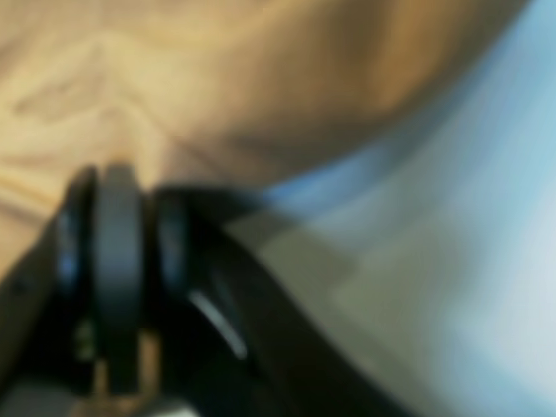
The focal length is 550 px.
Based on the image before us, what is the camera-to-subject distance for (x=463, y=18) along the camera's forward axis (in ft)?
0.338

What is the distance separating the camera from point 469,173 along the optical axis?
11.8 cm

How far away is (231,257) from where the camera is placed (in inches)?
3.62

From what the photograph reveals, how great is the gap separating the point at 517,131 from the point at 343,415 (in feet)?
0.234

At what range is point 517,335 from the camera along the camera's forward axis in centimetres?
11.9

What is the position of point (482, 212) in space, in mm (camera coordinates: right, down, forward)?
(37, 1, 118)

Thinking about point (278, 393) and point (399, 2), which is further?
point (399, 2)

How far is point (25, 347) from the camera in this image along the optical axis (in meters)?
0.066

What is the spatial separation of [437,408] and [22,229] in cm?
10.6

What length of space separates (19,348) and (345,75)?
7.2cm

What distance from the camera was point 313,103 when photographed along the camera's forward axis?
0.104 metres

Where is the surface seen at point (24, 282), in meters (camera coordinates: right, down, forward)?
(-0.039, 0.011, 0.079)

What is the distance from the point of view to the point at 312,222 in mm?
130

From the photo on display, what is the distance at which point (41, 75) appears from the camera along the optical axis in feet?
0.426

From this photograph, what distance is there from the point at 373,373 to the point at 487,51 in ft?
0.225

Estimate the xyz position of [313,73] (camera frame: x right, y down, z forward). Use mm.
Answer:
(5, -24, 103)

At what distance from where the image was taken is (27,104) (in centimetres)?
13.1

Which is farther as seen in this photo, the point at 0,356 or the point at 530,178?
the point at 530,178

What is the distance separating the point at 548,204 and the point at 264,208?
53 millimetres

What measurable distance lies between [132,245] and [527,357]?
0.080 m

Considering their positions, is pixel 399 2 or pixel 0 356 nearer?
pixel 0 356
